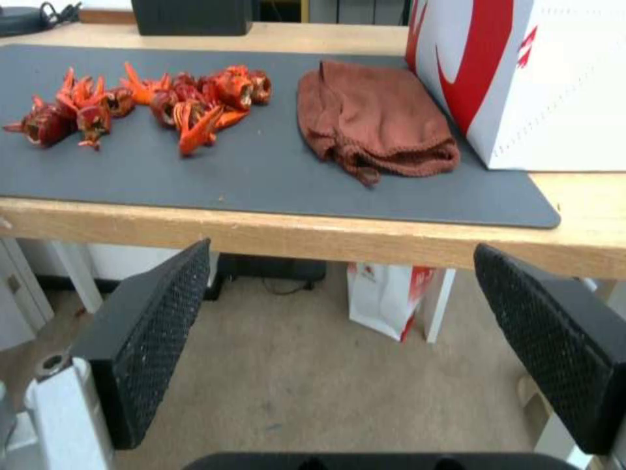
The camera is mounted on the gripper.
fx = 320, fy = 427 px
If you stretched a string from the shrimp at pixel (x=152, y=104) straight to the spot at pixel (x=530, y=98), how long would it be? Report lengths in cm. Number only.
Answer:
35.8
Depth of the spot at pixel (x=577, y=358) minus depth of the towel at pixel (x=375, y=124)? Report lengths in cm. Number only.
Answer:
-25.2
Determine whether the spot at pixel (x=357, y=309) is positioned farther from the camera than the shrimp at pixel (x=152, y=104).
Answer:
Yes
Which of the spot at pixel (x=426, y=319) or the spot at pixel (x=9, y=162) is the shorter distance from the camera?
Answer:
spot at pixel (x=9, y=162)
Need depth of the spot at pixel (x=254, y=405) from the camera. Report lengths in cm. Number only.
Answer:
98.6
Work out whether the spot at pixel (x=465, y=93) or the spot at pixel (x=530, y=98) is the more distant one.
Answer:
spot at pixel (x=465, y=93)
